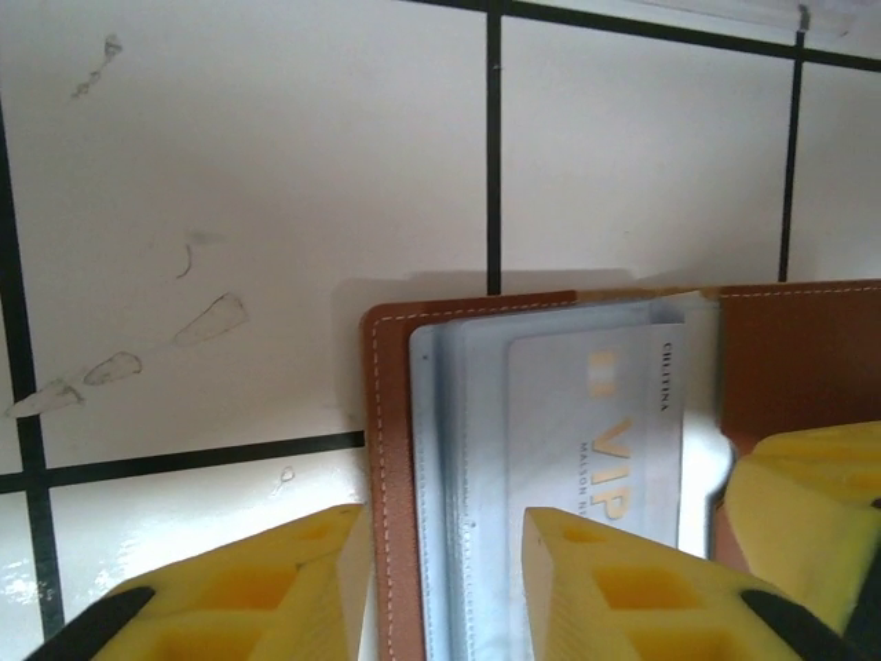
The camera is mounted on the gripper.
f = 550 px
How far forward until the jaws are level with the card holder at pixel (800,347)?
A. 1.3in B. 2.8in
B.
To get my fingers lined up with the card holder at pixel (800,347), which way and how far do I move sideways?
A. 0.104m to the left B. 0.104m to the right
B.
